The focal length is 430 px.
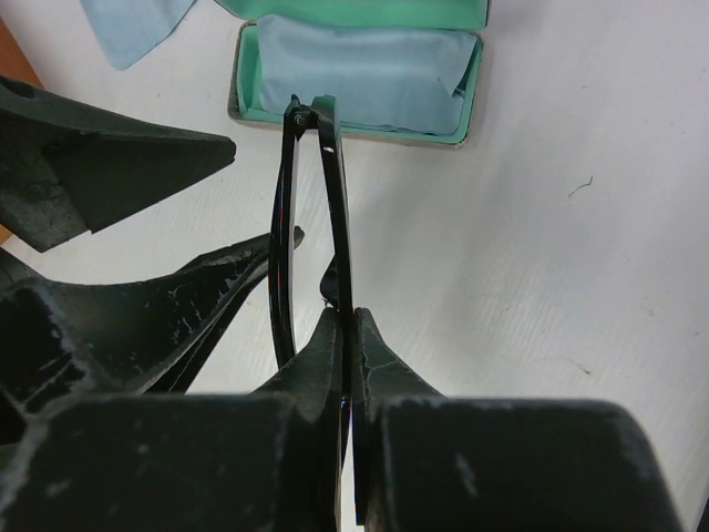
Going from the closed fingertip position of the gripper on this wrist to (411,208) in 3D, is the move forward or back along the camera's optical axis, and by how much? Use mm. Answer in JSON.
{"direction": "forward", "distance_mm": 133}

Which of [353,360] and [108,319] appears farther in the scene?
[353,360]

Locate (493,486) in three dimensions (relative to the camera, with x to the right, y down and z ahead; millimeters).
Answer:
(10, 15, 30)

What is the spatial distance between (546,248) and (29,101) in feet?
0.835

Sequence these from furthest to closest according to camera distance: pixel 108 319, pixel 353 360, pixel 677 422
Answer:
pixel 677 422 → pixel 353 360 → pixel 108 319

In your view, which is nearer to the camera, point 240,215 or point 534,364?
point 534,364

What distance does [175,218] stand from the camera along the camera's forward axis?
1.076 ft

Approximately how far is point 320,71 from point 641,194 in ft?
0.693

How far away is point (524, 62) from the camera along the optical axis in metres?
0.258

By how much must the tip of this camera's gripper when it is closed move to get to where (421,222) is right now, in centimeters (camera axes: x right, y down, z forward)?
(4.5, -4.6, 13.2)

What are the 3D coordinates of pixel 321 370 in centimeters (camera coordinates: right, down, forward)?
(-0.7, 2.2, 9.1)

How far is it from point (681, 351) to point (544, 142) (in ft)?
0.479

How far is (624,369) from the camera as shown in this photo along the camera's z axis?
0.257 metres

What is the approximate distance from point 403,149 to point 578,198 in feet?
0.363

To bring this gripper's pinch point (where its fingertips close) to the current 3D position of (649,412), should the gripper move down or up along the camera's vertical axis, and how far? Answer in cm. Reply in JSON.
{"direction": "down", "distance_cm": 7.0}

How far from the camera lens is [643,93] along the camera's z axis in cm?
24.3

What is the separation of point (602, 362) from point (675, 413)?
0.049 m

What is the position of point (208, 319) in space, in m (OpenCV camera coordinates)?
(-0.035, 0.012, 0.103)

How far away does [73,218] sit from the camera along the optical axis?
0.139 meters

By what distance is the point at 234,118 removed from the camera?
293 mm

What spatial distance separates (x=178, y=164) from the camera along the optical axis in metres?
0.153

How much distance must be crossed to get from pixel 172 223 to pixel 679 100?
1.111ft

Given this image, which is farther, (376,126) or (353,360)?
(376,126)

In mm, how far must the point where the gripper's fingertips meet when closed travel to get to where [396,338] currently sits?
148

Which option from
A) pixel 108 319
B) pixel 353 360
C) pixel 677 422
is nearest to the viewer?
pixel 108 319

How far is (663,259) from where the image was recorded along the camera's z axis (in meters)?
0.248

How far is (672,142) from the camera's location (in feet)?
0.793
